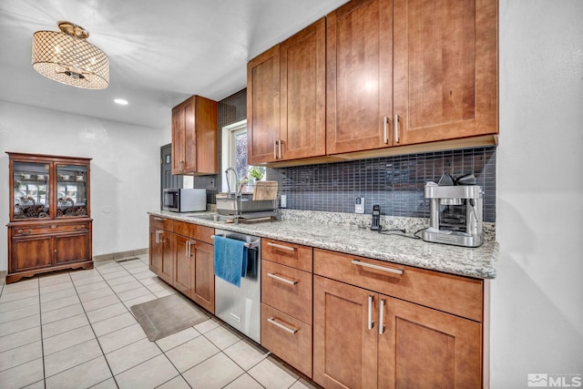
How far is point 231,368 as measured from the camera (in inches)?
65.3

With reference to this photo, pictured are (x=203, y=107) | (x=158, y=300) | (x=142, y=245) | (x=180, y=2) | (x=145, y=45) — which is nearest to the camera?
(x=180, y=2)

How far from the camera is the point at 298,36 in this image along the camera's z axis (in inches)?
76.0

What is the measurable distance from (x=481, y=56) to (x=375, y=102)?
52 cm

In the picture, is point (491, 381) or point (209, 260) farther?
point (209, 260)

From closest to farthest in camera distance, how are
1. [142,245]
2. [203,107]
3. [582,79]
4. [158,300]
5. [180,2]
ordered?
1. [582,79]
2. [180,2]
3. [158,300]
4. [203,107]
5. [142,245]

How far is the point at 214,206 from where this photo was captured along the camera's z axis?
3.58 m

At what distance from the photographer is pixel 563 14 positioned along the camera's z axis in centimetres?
116

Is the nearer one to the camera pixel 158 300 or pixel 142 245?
pixel 158 300

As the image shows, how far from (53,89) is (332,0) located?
355 cm

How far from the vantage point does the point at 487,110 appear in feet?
3.71

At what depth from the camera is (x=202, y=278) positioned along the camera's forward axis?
2.35 metres

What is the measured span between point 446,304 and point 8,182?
5.19 metres

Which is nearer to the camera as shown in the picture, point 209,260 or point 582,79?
point 582,79

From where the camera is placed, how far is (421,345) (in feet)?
3.38

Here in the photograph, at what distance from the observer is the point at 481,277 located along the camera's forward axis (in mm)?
871

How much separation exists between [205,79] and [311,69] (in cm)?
154

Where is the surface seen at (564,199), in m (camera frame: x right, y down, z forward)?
(1.31, 0.02, 1.16)

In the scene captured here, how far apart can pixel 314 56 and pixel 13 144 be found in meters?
4.52

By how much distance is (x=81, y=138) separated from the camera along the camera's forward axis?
407cm

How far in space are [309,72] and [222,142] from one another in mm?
1923

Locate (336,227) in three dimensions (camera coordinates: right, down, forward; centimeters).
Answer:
(37, 27, 198)

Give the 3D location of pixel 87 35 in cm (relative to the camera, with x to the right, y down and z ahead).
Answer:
(-165, -129, 196)
